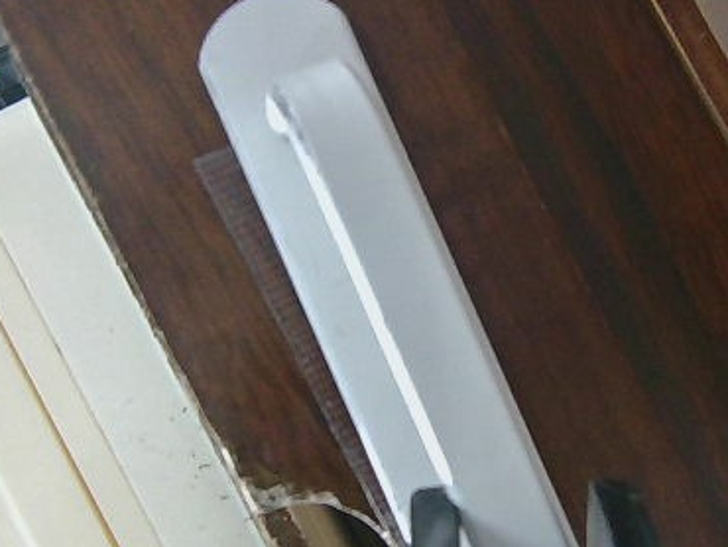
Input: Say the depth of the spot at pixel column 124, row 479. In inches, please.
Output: Its depth is about 11.5 inches.
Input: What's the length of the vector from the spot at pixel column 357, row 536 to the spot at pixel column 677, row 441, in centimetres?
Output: 10.6 centimetres or so.
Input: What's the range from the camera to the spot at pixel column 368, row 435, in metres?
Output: I'd say 0.168 metres.
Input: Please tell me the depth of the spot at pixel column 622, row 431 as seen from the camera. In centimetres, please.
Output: Maybe 20.3 centimetres.
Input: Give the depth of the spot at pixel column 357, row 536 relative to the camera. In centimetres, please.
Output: Maybe 27.5 centimetres.
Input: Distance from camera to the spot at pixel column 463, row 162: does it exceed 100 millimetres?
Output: Yes
